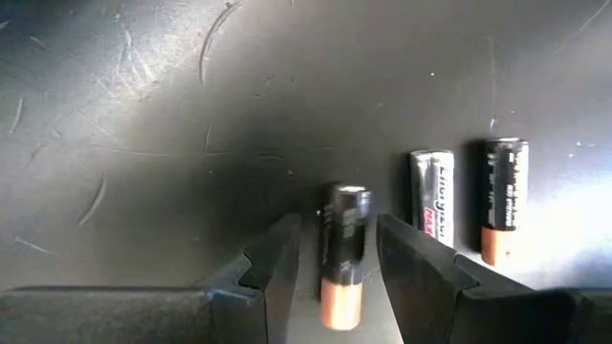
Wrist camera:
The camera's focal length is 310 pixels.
To line the gripper up with the copper-topped battery at (347, 208) in its own frame, it must move 10 millimetres up.
For the fingers to line up with the copper-topped battery at (347, 208), the hand should shift 3 millimetres to the right.
Relative to where the jaws point in the wrist view, the silvery-black battery at (432, 162) is 22 millimetres up.
